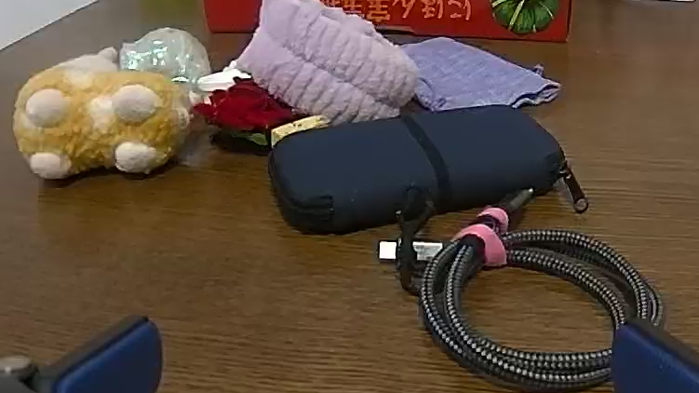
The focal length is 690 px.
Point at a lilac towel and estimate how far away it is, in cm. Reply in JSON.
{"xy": [317, 57], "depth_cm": 36.9}
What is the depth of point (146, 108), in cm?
34.4
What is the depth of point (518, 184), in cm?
32.5
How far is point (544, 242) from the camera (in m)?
0.286
